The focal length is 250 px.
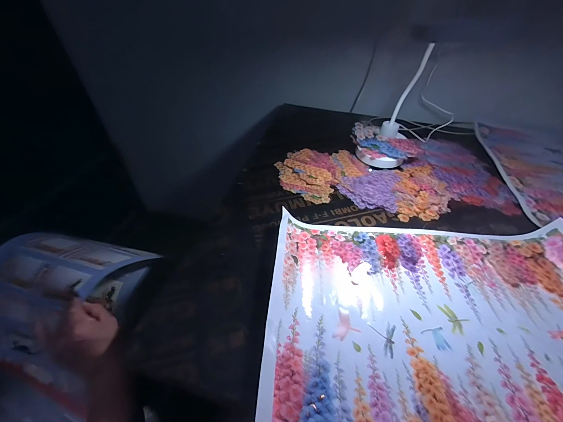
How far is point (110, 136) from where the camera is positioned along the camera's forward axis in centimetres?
119.4

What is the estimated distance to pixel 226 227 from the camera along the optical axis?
1.503 ft

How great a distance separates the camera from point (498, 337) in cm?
34.1

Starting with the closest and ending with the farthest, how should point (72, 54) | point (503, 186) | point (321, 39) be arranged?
point (503, 186), point (321, 39), point (72, 54)

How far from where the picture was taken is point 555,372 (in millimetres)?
316

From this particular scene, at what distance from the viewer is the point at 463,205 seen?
0.524 metres

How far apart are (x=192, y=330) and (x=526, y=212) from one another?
2.121 feet

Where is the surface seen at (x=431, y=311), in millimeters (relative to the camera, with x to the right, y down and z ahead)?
(214, 143, 362)

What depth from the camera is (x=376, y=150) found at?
594 mm

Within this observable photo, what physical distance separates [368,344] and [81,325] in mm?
385

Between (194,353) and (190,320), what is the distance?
0.128ft

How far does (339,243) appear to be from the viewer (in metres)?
0.437

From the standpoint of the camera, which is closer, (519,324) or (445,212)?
(519,324)

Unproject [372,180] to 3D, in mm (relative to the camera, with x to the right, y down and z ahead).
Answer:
(199, -67, 555)

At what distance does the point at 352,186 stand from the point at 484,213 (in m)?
0.263

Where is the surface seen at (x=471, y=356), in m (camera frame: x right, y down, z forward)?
(0.242, 0.185, 0.323)

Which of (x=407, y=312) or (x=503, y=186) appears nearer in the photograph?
(x=407, y=312)

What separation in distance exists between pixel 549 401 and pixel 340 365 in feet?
0.793

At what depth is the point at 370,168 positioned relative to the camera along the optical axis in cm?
60.0

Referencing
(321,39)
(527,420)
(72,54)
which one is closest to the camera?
(527,420)

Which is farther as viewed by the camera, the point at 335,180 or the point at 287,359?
the point at 335,180

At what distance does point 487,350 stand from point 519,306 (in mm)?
103

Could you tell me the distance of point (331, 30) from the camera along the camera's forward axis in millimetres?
846
